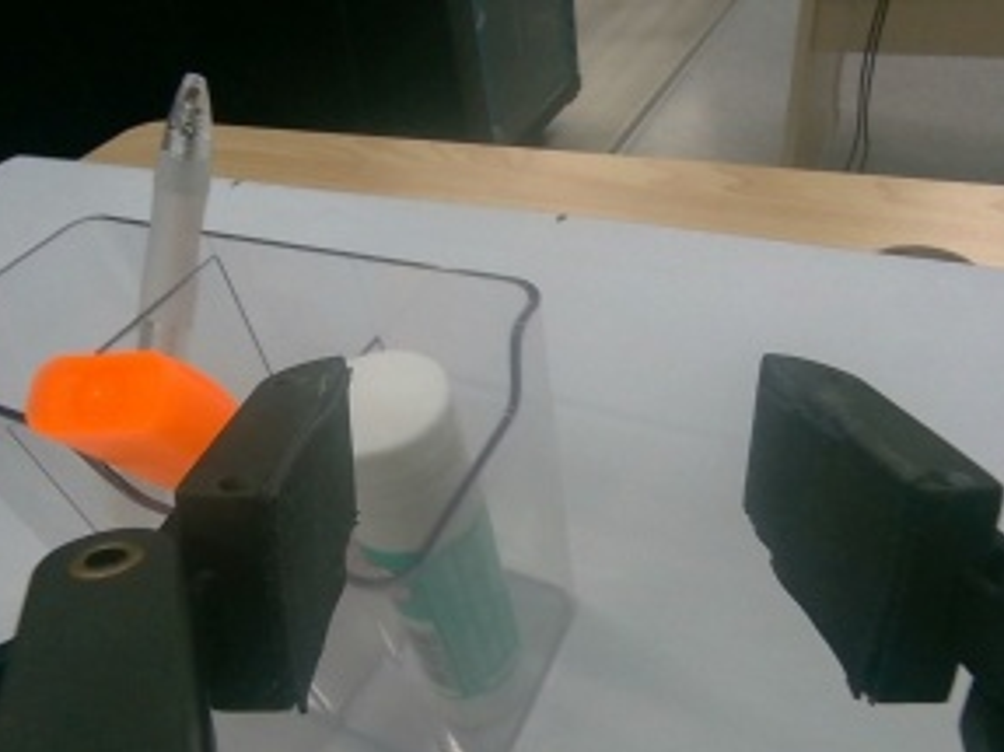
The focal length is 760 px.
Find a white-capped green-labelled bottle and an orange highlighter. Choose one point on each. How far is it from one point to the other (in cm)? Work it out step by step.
White-capped green-labelled bottle: at (453, 592), depth ≈ 13.1 cm
Orange highlighter: at (127, 407), depth ≈ 11.6 cm
Difference in the image plane ≈ 5.8 cm
Depth difference = 13.1 - 11.6 = 1.5 cm
Distance = √(difference in the image plane² + depth difference²) = √(5.8² + 1.5²) = 6.0 cm
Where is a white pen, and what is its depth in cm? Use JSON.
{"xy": [183, 169], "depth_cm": 16.1}
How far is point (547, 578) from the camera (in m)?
0.181
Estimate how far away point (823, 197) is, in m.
0.374
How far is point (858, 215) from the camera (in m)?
0.360
